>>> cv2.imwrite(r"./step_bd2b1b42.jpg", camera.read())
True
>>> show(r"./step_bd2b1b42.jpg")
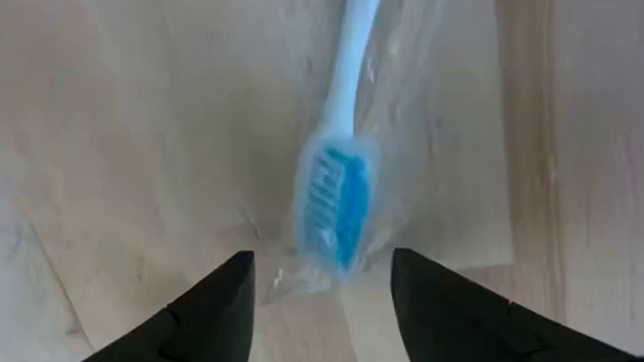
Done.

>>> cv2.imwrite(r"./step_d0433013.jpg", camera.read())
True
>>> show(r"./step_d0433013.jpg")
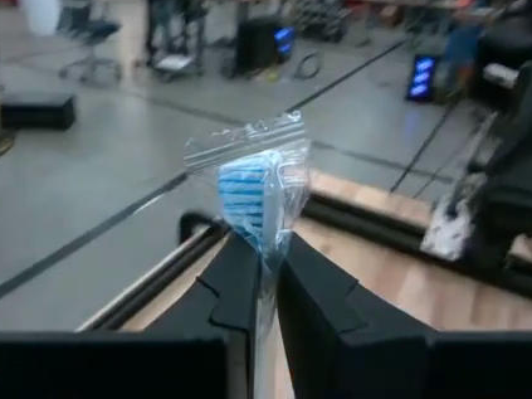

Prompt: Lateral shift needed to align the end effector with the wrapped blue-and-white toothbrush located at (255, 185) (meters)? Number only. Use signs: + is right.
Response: -0.003

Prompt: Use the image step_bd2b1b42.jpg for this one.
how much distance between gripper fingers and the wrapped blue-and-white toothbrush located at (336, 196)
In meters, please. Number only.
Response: 0.020

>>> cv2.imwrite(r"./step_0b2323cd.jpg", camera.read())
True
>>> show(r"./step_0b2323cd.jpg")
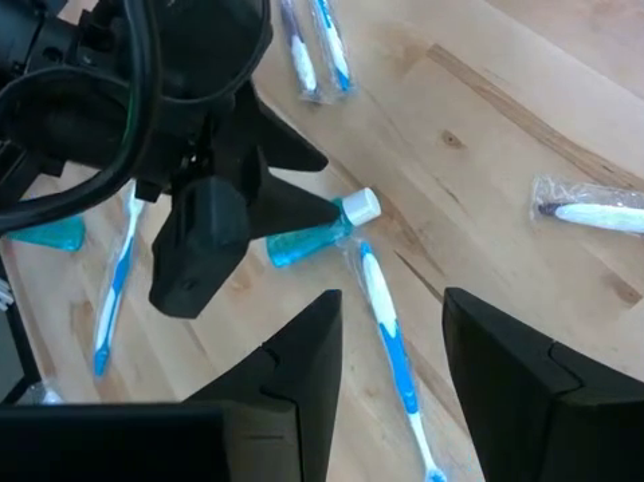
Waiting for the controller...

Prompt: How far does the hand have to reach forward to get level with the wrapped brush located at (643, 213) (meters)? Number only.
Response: 0.138

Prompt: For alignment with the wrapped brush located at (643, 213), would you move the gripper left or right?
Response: right

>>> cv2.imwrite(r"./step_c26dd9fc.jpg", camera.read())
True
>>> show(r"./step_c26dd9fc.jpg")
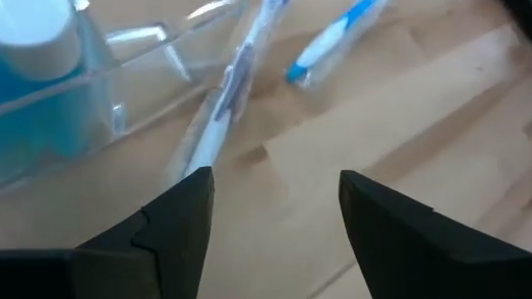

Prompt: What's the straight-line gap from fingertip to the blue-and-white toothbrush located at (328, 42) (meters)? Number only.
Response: 0.152

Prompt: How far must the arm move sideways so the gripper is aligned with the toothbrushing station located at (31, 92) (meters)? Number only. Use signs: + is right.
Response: -0.072

